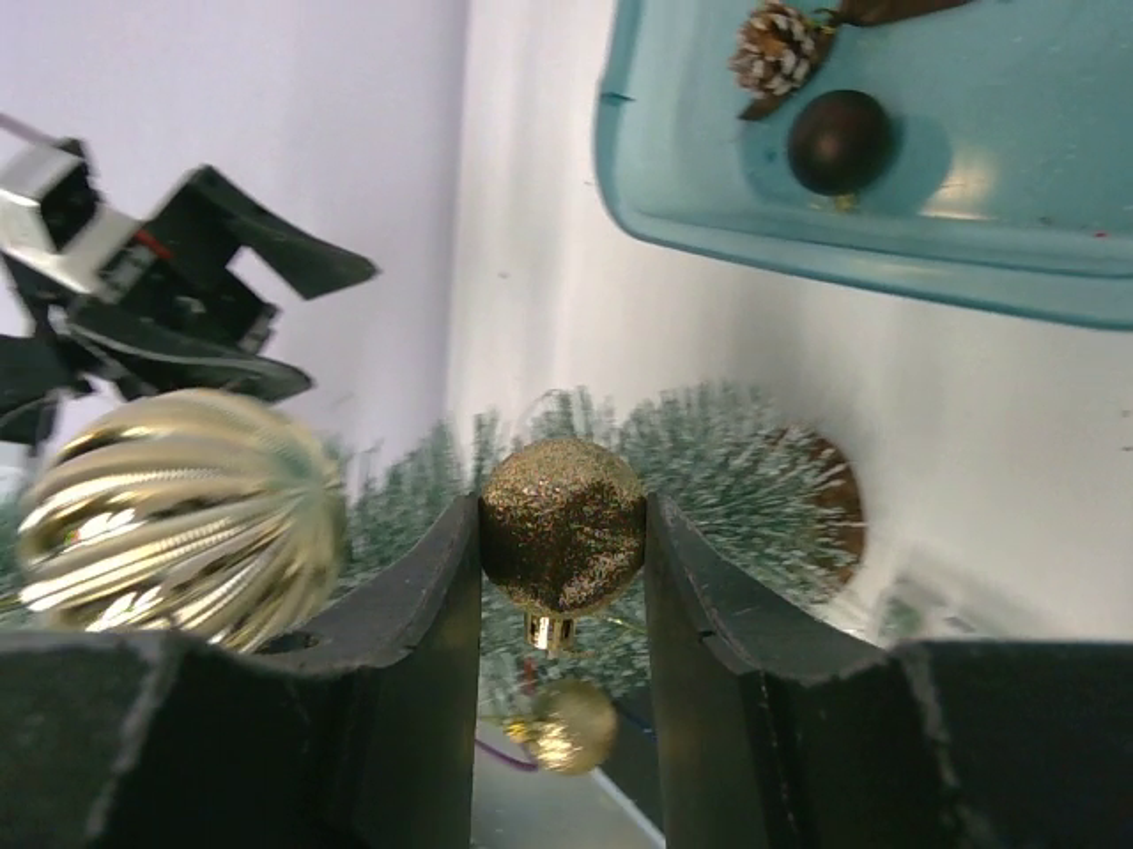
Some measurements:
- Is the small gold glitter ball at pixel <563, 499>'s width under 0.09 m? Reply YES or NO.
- YES
